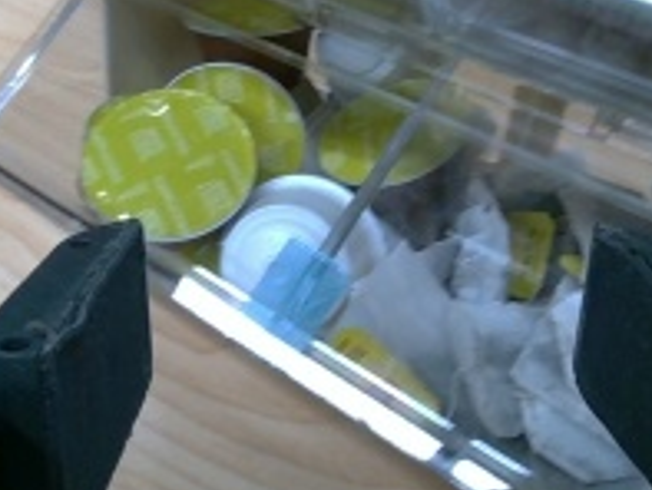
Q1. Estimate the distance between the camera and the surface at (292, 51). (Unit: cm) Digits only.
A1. 24.1

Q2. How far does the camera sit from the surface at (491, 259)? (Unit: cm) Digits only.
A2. 20.5

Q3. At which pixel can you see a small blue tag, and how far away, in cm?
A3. (302, 286), 17.8 cm

